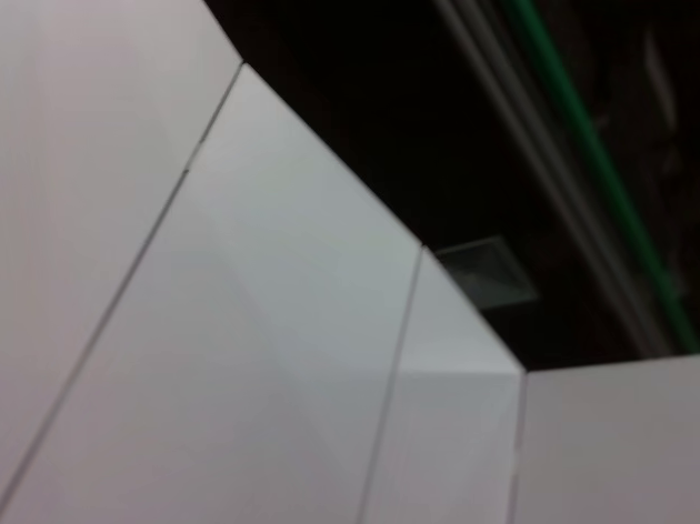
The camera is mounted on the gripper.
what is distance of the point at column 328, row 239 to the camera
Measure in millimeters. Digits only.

879

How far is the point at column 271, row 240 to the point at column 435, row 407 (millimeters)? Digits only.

388

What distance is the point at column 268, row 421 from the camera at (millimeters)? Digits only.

736

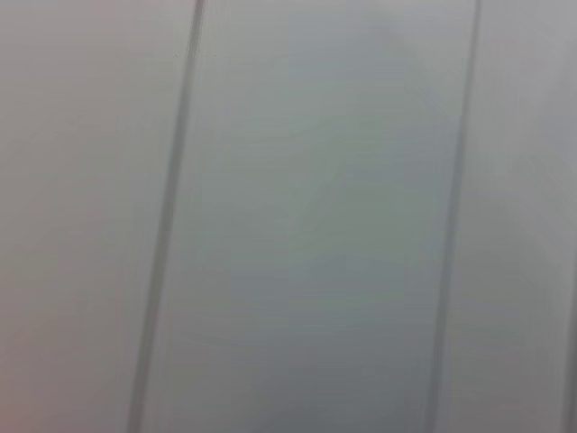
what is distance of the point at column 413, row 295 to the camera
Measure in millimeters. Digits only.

703

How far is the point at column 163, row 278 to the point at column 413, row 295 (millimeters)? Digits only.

346

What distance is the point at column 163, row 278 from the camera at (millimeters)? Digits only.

497

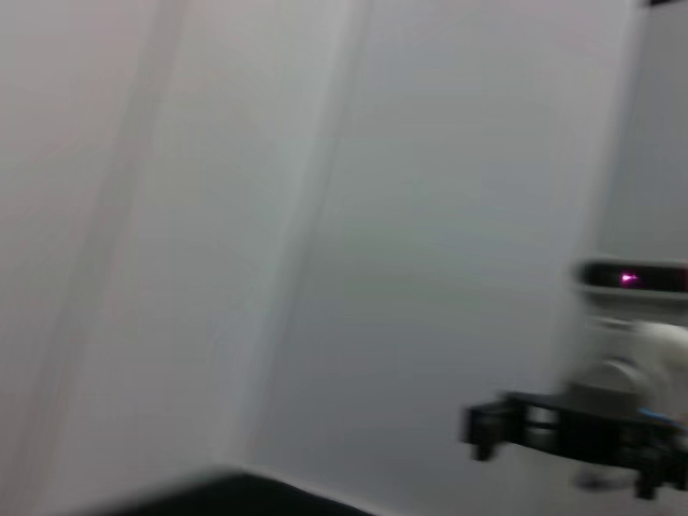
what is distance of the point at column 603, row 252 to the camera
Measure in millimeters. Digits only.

1340

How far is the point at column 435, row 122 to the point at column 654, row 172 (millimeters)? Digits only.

640

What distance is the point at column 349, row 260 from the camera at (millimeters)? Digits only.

919

